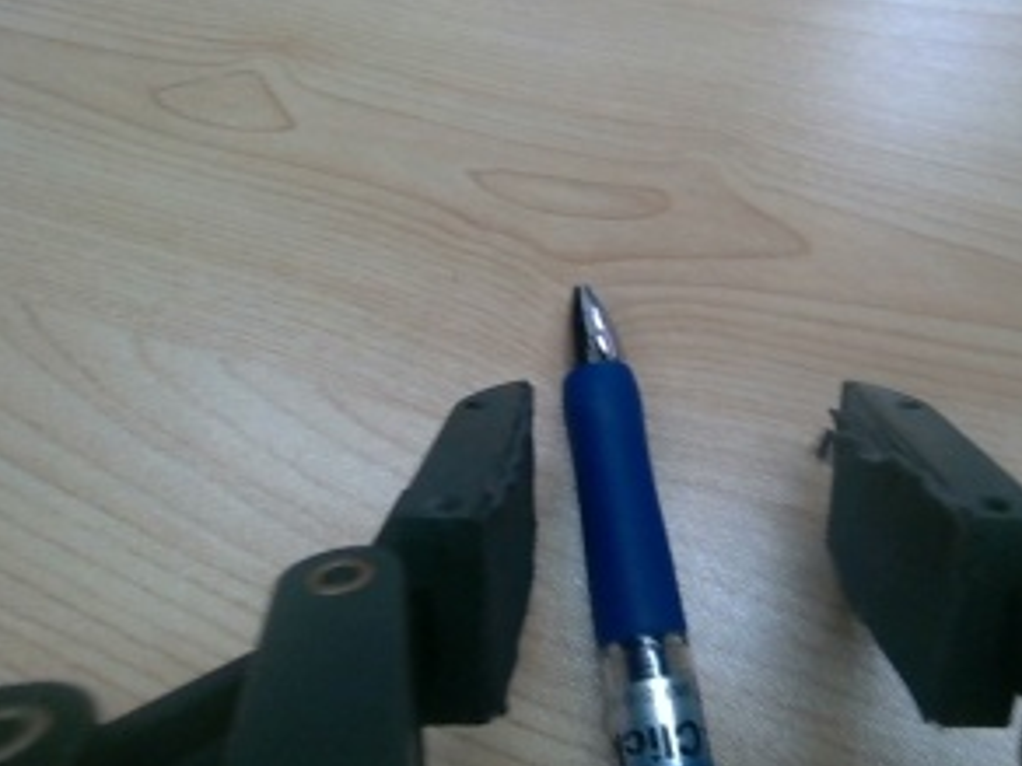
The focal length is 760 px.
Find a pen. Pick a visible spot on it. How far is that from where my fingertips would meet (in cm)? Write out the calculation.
Where the fingertips would meet: at (681, 459), depth ≈ 11.2 cm
Pen: at (652, 690), depth ≈ 9.1 cm
Forward = object depth - fingertip depth = 9.1 - 11.2 = -2.1 cm
Right of the fingertips ≈ -0.5 cm
Down from the fingertips ≈ 2.6 cm
Distance = sqrt(forward^2 + right^2 + down^2) = sqrt((-2.1)^2 + (-0.5)^2 + 2.6^2) = 3.4 cm
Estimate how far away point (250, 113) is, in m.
0.146
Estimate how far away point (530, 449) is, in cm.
9.5
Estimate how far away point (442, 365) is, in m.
0.121
